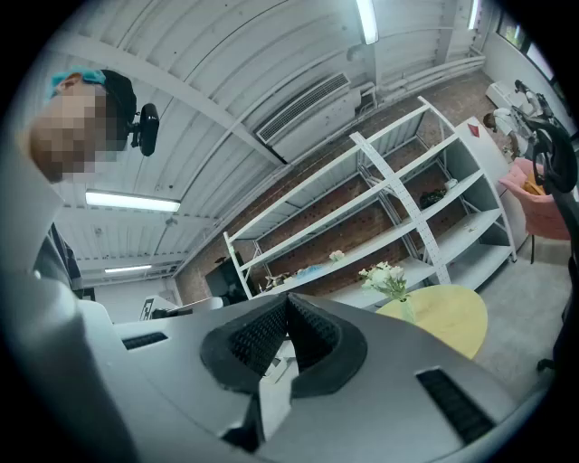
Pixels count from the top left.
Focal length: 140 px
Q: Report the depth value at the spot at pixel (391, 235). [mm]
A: Roughly 953 mm.
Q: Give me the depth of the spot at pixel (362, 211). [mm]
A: Roughly 1614 mm.
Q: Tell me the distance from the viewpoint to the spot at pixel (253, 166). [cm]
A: Roughly 211.1 cm.
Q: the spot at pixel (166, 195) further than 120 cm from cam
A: Yes.
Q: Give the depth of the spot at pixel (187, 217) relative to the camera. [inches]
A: Roughly 92.3 in.
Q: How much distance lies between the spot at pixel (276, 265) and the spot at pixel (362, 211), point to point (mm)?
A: Roughly 1503 mm.
